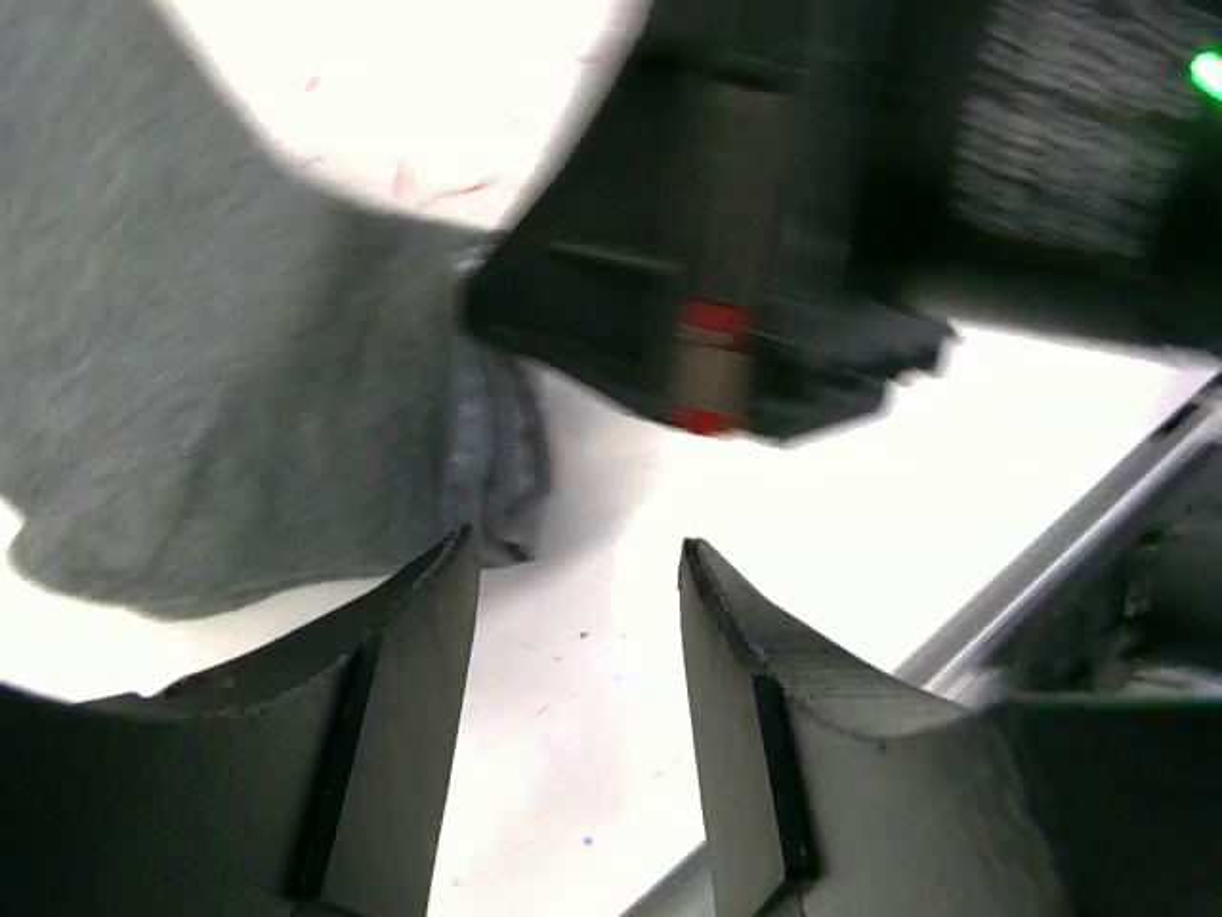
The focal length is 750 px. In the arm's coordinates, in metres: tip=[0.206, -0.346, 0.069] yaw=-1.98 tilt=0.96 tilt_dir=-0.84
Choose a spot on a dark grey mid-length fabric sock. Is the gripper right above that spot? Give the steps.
Dark grey mid-length fabric sock: pixel (249, 409)
Where the gripper would land: (491, 524)
Offset right in the image: about -0.056 m
Offset up in the image: about 0.028 m
Image right, in the arm's axes = (cos(yaw), sin(yaw)) = (cos(-1.98), sin(-1.98)) = (-0.398, -0.917)
Image up, in the arm's axes = (-sin(yaw), cos(yaw)) = (0.917, -0.398)
Move = offset right * image right + offset up * image up = -0.056 * (-0.398, -0.917) + 0.028 * (0.917, -0.398) = (0.048, 0.040) m
New position = tip + move = (0.206, -0.346) + (0.048, 0.040) = (0.254, -0.306) m
Distance to move = sqrt(0.048^2 + 0.040^2) = 0.062 m
Lined up (within 0.02 m)? 0.062 >= 0.02, so no
